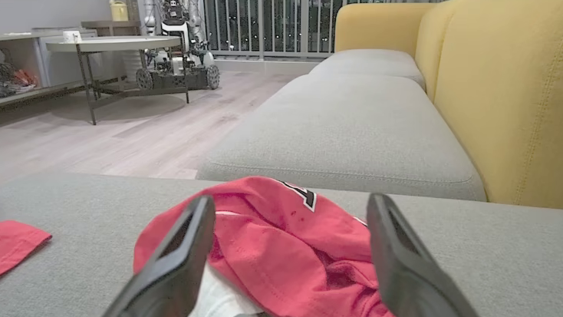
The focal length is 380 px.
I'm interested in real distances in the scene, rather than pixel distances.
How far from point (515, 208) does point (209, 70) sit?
3.055 metres

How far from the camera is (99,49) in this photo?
7.190 ft

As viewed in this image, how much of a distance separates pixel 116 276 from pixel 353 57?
208.5cm

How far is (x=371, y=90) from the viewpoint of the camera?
1.219 m

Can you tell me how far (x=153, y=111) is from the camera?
2570 mm

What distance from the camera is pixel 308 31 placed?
408.5cm

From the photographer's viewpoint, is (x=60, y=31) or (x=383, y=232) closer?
(x=383, y=232)

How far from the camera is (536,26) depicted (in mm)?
587

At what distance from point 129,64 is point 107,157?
6.954 feet

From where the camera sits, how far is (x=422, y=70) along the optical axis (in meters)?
1.977

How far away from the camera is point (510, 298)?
0.317 m

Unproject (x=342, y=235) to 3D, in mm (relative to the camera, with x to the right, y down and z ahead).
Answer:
(48, 61, 304)

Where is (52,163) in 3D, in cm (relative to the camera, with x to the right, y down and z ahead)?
(-102.2, 2.5, 170.6)

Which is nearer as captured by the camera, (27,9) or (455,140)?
(455,140)

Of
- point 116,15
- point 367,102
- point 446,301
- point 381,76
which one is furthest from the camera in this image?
point 116,15

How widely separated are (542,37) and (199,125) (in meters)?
1.893

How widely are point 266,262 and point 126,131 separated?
2.076 metres

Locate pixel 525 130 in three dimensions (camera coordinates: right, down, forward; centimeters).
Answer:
(38.3, -4.4, 59.4)

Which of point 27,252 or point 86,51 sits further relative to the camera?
point 86,51

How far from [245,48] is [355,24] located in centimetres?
179.3

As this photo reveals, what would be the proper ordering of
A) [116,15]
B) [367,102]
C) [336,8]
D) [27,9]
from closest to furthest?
1. [367,102]
2. [27,9]
3. [116,15]
4. [336,8]

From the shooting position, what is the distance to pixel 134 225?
0.436 m

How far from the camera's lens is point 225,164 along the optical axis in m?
0.751
